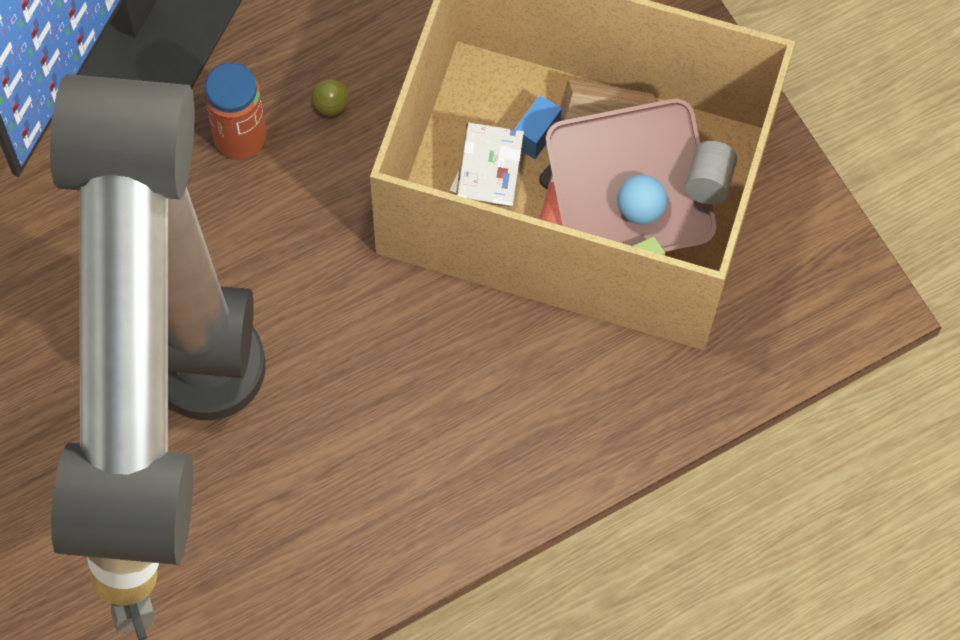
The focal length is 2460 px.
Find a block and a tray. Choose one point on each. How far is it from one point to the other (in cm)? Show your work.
Block: at (538, 125), depth ≈ 288.9 cm
Tray: at (620, 156), depth ≈ 282.1 cm
Offset across the image ≈ 10.1 cm
Depth offset = 288.9 - 282.1 = 6.8 cm
Straight-line distance = √(offset across the image² + depth offset²) = √(10.1² + 6.8²) = 12.2 cm
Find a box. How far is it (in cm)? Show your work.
Location: (489, 164)
Edge pixels: (461, 160), (517, 168)
Span in pixels = √((517 - 461)² + (168 - 160)²) = 57 px
True span ≈ 6.5 cm
Distance = focal length · true span / span in pixels = 2460 · 6.5 / 57 = 280.5 cm
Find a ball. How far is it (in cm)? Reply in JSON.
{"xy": [330, 97], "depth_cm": 291.0}
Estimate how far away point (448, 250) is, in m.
2.805
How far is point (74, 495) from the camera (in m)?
2.113
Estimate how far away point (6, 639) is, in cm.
271.5
